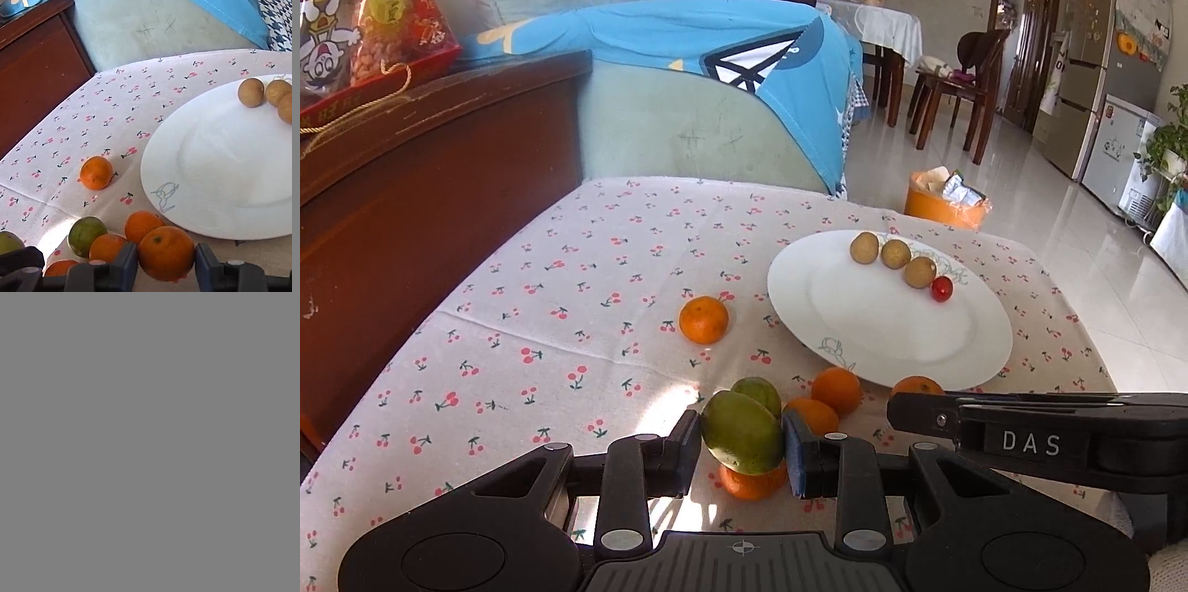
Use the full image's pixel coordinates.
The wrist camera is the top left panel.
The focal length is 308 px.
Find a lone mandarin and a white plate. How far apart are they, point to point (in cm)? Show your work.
Lone mandarin: pixel (96, 173), depth ≈ 27.7 cm
White plate: pixel (251, 189), depth ≈ 21.7 cm
Offset in the image plane ≈ 12.6 cm
Depth offset = 27.7 − 21.7 = 6.0 cm
Total distance = √(offset in the image plane² + depth offset²) = √(12.6² + 6.0²) = 14.0 cm
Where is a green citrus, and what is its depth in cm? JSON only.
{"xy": [87, 236], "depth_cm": 21.8}
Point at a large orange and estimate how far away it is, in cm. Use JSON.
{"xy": [165, 251], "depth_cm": 13.1}
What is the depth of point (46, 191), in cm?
31.8
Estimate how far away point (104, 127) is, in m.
0.376
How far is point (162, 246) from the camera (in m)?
0.133
